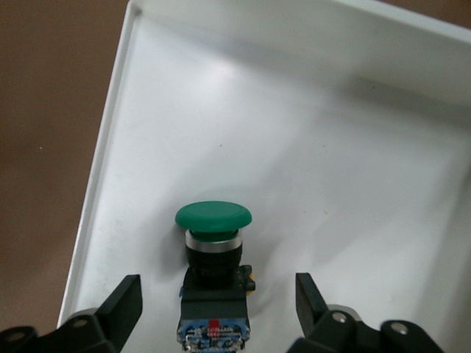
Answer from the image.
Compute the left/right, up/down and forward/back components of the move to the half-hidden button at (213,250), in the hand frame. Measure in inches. left 0.0, then up 1.1, then back 0.8
